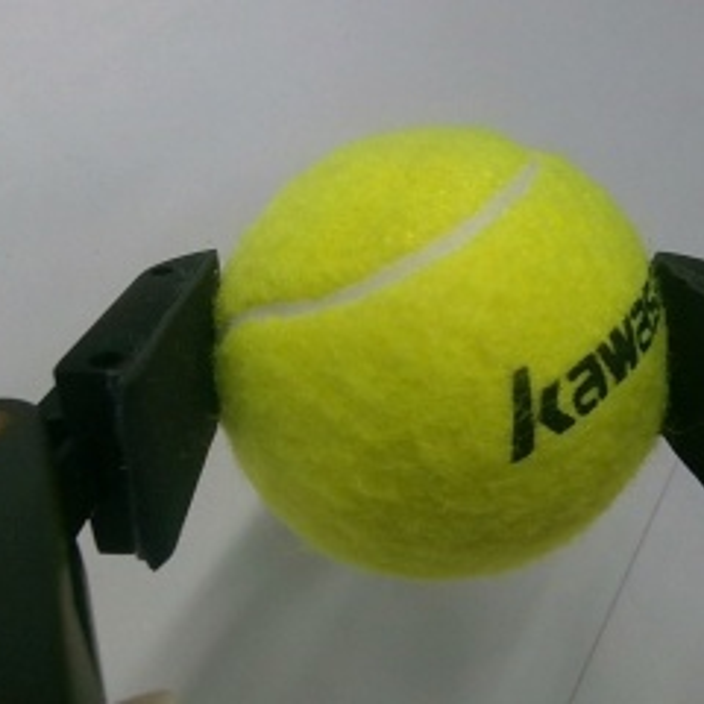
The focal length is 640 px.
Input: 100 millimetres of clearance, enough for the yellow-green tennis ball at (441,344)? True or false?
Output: True
